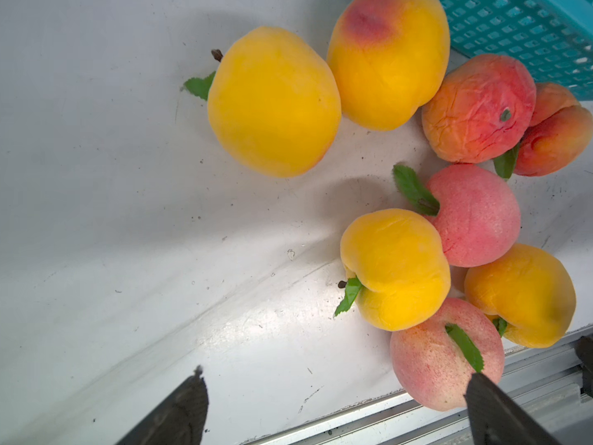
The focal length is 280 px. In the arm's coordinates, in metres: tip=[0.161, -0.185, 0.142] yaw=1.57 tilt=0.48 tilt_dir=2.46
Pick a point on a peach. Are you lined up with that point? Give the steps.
Peach: at (433, 370)
Spot straight below the gripper: (275, 280)
Error right in the picture ≈ 0.092 m
Error up in the picture ≈ -0.046 m
Picture right, in the arm's axes = (cos(yaw), sin(yaw)) = (cos(1.57), sin(1.57)) = (0.001, 1.000)
Picture up, in the arm's axes = (-sin(yaw), cos(yaw)) = (-1.000, 0.001)
Move = error right × picture right + error up × picture up = 0.092 × (0.001, 1.000) + (-0.046) × (-1.000, 0.001) = (0.046, 0.092) m
Target = tip + move = (0.161, -0.185) + (0.046, 0.092) = (0.207, -0.093) m
Distance to move = √(0.046² + 0.092²) = 0.103 m
Lined up (within 0.02 m)? 0.103 ≥ 0.02, so no
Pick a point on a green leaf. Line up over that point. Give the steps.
Green leaf: at (412, 188)
Spot straight below the gripper: (275, 280)
Error right in the picture ≈ 0.109 m
Error up in the picture ≈ 0.066 m
Picture right, in the arm's axes = (cos(yaw), sin(yaw)) = (cos(1.57), sin(1.57)) = (0.001, 1.000)
Picture up, in the arm's axes = (-sin(yaw), cos(yaw)) = (-1.000, 0.001)
Move = error right × picture right + error up × picture up = 0.109 × (0.001, 1.000) + 0.066 × (-1.000, 0.001) = (-0.066, 0.109) m
Target = tip + move = (0.161, -0.185) + (-0.066, 0.109) = (0.095, -0.076) m
Distance to move = √((-0.066)² + 0.109²) = 0.127 m
Already lined up (within 0.02 m)? 0.127 ≥ 0.02, so no
